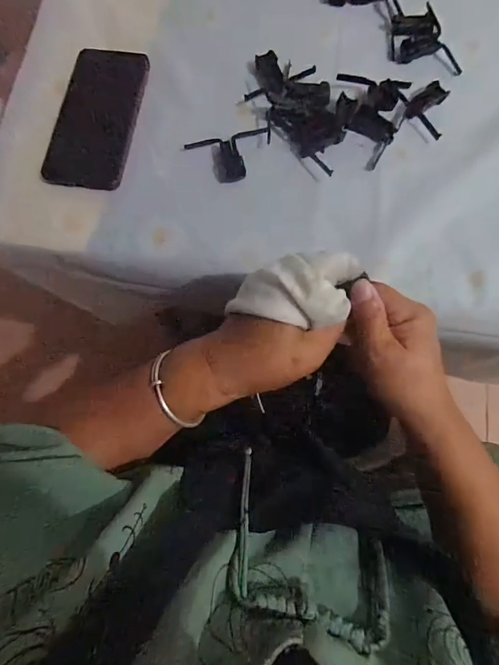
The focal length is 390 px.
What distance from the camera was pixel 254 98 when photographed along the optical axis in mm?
414

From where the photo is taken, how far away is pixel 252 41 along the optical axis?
440 mm

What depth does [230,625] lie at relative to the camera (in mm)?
200

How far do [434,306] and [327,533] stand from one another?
0.229 meters

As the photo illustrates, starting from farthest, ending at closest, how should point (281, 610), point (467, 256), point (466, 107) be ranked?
point (466, 107) → point (467, 256) → point (281, 610)

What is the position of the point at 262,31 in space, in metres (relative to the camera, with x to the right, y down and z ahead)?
(0.015, -0.344, 0.444)

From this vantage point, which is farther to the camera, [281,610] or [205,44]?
[205,44]

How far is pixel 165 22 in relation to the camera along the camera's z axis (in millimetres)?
442

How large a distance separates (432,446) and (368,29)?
0.453m

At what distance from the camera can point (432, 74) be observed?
0.426m

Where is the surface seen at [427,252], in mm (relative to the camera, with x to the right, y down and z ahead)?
(172, -78, 378)

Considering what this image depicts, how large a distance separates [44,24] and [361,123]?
355mm

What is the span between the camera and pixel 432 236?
0.380 meters

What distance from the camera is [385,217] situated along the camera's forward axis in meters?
0.386

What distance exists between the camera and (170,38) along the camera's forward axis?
43.6 cm

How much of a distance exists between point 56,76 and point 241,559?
48.4 centimetres

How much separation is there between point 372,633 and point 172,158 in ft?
1.347

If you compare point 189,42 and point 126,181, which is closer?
point 126,181

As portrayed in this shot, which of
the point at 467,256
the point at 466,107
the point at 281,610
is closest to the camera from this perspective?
the point at 281,610

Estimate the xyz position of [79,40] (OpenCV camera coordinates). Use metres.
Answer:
(-0.186, -0.319, 0.424)

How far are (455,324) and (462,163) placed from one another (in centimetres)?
16.5

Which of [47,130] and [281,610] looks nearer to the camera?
[281,610]

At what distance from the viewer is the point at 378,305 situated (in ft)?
0.907
